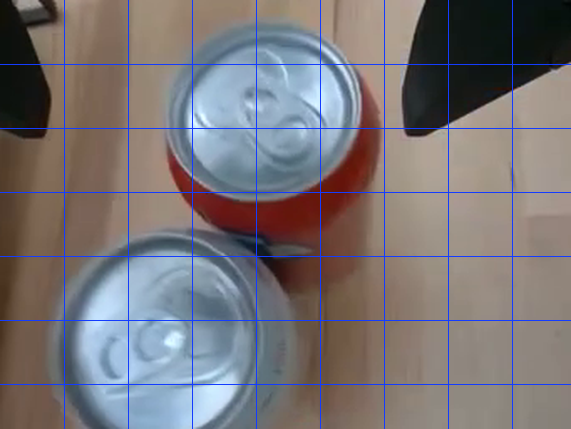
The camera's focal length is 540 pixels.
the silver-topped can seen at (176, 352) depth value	5in
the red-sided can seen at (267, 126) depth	6in
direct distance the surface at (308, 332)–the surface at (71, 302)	5in
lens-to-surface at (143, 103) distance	11in
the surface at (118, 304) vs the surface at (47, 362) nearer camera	The surface at (118, 304)
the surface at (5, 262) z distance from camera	10in
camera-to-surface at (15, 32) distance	4in
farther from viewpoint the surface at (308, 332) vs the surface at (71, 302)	The surface at (308, 332)
